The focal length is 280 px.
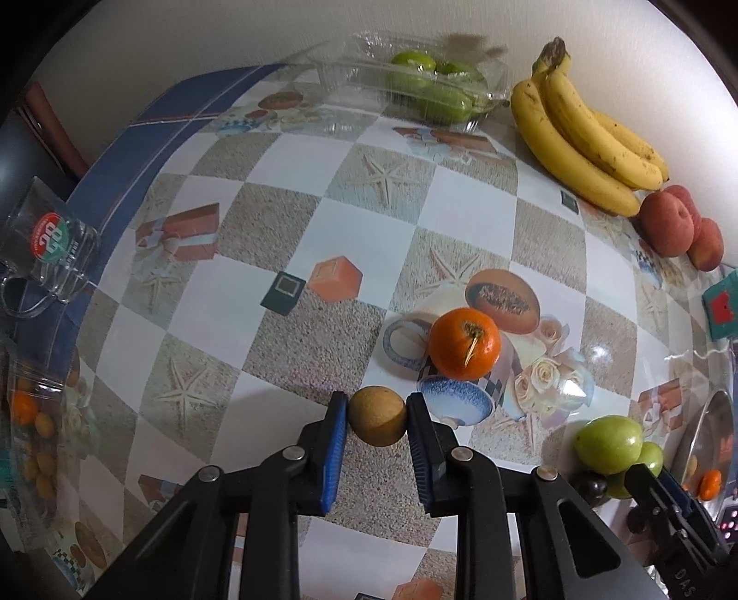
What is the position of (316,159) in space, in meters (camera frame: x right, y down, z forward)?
(-0.044, -0.127, 0.188)

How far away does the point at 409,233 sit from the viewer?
6.85 inches

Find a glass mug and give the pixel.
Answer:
[51,245]

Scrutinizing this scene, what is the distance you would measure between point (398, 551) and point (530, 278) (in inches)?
7.39

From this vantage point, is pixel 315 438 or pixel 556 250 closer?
pixel 315 438

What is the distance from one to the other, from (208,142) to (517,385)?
32.5 cm

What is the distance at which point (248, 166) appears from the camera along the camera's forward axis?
0.19m

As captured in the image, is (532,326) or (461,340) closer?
(461,340)

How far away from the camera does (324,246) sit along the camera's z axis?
6.70 inches

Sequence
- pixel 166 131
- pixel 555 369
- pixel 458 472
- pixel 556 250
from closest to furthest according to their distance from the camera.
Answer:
pixel 458 472 → pixel 555 369 → pixel 556 250 → pixel 166 131

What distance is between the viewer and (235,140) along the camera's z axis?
0.644 feet

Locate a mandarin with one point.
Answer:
(465, 344)

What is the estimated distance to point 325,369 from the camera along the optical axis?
0.15m

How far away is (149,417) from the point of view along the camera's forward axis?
0.447ft

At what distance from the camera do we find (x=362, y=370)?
0.496 ft

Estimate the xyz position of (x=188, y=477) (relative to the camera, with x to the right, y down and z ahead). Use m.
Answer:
(-0.114, 0.093, 0.128)

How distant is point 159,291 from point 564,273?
11.52 inches

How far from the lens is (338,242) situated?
0.17 meters

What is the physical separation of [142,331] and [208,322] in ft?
0.20

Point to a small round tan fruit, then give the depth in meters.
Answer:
[377,417], 0.107 meters
